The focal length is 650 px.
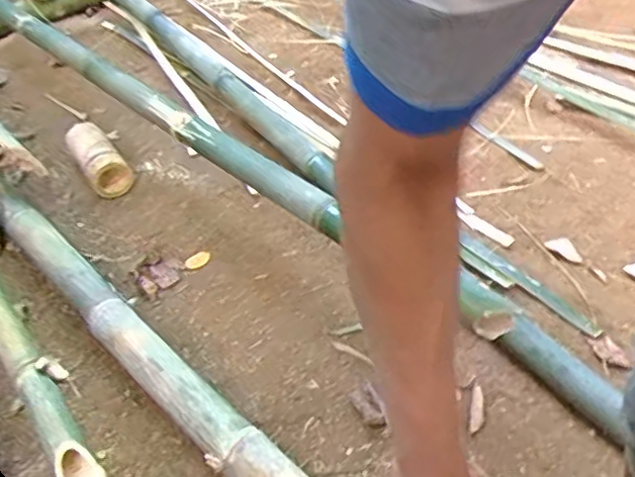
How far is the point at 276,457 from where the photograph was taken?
889 mm

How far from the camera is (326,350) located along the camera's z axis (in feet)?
3.769

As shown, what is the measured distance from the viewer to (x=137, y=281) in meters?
1.366

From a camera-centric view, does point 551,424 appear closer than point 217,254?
Yes

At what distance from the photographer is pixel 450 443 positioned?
0.426 meters

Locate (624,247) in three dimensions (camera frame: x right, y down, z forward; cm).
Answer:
(62.1, 1.7, 131.0)

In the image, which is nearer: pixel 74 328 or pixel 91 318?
pixel 91 318

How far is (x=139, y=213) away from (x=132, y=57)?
1129mm

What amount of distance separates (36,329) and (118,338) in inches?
12.83

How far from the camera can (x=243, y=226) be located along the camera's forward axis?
4.889 ft

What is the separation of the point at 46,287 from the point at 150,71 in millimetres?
1265

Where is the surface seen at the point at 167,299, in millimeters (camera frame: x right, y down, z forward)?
(-305, 124, 1315)

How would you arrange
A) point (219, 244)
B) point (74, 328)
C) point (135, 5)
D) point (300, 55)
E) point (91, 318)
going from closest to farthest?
1. point (91, 318)
2. point (74, 328)
3. point (219, 244)
4. point (300, 55)
5. point (135, 5)

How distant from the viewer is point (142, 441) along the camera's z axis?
1.044m

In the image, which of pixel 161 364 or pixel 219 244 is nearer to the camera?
pixel 161 364

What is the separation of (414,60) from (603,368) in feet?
3.174

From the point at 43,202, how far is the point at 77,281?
60.4cm

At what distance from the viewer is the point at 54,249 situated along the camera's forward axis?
1.319 metres

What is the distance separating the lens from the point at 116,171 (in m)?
1.650

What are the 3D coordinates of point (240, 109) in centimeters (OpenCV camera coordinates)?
(-22.9, -38.2, 191.8)

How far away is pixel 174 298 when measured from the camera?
51.52 inches

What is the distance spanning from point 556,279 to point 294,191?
0.549 m

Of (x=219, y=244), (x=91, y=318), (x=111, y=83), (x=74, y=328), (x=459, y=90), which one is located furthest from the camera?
(x=111, y=83)
